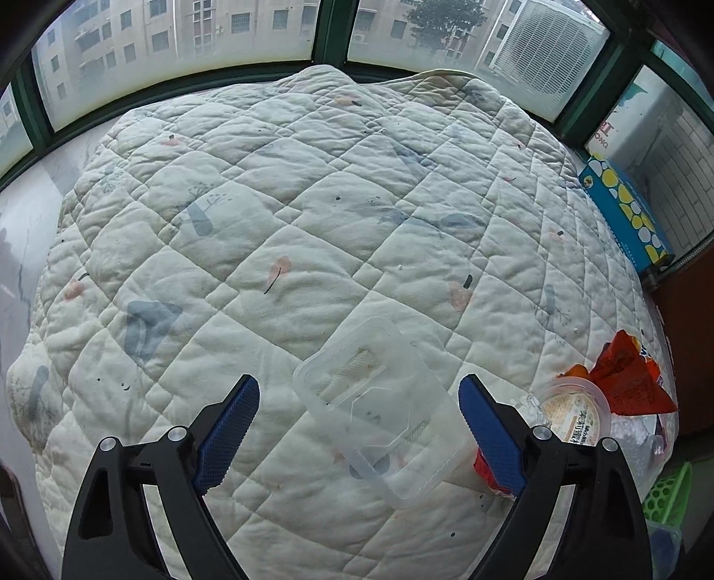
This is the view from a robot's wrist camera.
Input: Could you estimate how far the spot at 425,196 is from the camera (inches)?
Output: It's roughly 8.9 in from the lens.
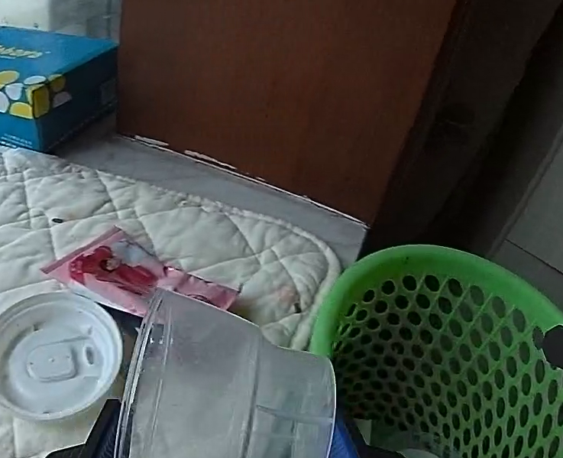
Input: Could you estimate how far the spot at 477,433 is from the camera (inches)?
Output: It's roughly 16.3 in from the lens.
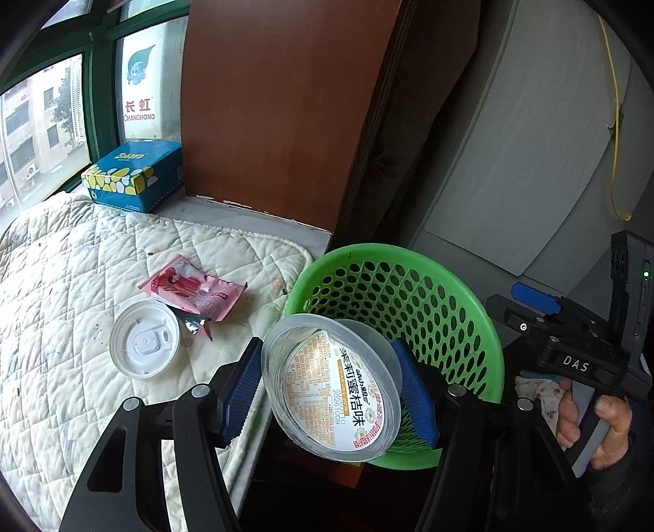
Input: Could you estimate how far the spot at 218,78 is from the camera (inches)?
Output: It's roughly 9.8 in from the lens.
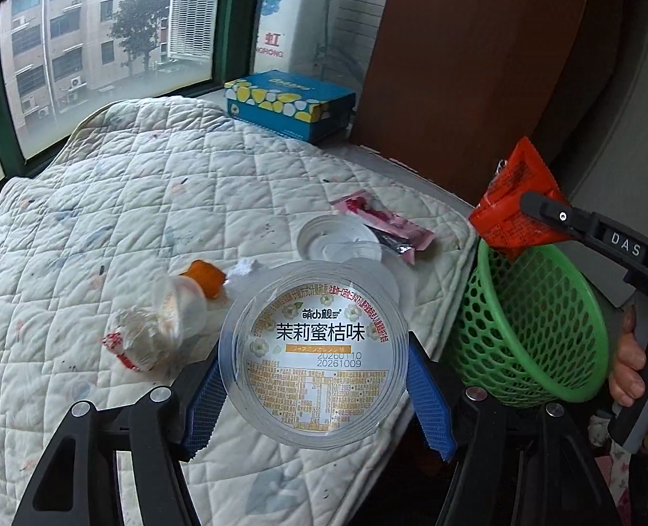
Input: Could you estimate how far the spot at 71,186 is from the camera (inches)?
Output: It's roughly 13.3 in from the lens.
